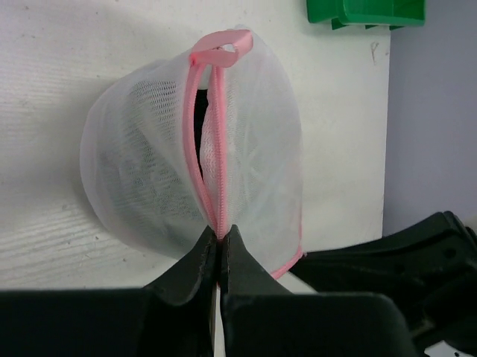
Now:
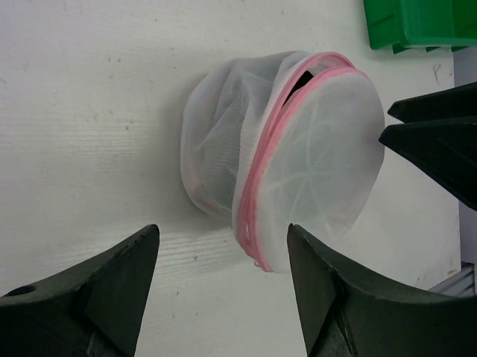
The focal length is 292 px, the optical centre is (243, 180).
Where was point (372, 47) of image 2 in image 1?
[310, 21]
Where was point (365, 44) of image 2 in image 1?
[303, 17]
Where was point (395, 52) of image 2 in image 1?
[334, 28]
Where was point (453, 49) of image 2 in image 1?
[391, 27]
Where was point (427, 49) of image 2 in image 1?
[366, 26]
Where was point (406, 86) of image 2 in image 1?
[344, 66]
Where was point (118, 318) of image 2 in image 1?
on the gripper
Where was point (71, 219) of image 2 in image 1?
out of view
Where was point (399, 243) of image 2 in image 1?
[328, 229]
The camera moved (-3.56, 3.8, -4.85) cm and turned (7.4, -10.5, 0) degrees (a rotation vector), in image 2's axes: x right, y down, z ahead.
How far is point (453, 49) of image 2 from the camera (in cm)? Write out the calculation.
In image 1: (391, 27)
Lens distortion: small
With the camera's turn undone = (391, 27) rotated by (-7.4, 10.5, 0) degrees = (454, 58)
Shift in y = 58 − 49 = 9 px, too small to triangulate
Depth ≈ 61.9 cm
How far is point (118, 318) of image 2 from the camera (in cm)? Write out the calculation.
In image 1: it moves with the camera, so can't triangulate
Depth ≈ 9.5 cm
